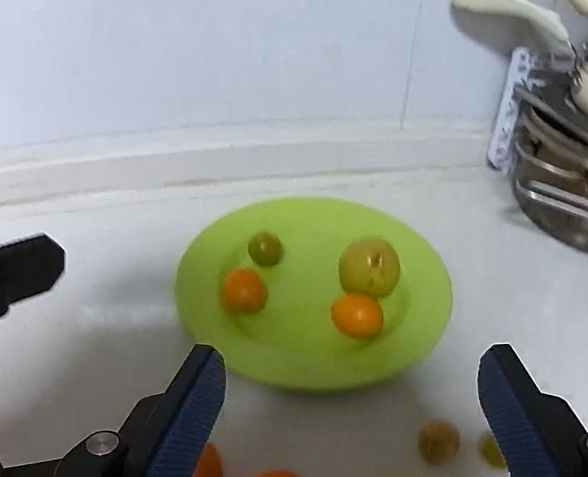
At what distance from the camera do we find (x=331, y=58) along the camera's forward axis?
0.461 m

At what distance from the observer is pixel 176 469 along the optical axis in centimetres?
8.3

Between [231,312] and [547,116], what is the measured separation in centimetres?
36.9

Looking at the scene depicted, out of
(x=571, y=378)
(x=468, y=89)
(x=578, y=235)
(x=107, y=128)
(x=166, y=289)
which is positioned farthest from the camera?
(x=468, y=89)

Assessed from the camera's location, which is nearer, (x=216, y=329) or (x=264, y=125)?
(x=216, y=329)

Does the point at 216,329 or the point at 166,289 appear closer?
the point at 216,329

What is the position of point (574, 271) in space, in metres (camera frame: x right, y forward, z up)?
(0.276, 0.399, -0.035)

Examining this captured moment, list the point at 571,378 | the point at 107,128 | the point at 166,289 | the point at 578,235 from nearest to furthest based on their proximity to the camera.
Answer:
the point at 571,378 → the point at 166,289 → the point at 578,235 → the point at 107,128

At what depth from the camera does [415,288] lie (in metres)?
0.364

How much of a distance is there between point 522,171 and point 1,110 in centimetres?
57.6

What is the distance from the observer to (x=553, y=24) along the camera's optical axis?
37.7 centimetres

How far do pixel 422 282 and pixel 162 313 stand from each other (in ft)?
0.688

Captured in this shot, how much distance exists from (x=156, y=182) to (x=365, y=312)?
29.1 cm

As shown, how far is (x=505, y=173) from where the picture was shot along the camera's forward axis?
54.7cm

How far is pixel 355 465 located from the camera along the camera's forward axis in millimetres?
257

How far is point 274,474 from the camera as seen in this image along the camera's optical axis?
223 mm

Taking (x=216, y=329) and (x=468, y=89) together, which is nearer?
(x=216, y=329)

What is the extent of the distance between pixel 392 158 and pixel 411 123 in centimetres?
4.9

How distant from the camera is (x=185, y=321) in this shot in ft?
1.063

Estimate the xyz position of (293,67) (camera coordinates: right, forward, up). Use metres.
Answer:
(-0.003, 0.461, 0.178)

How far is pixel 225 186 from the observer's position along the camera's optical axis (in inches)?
19.89

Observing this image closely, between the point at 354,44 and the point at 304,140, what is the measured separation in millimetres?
119

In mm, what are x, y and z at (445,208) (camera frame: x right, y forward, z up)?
(163, 481, 32)
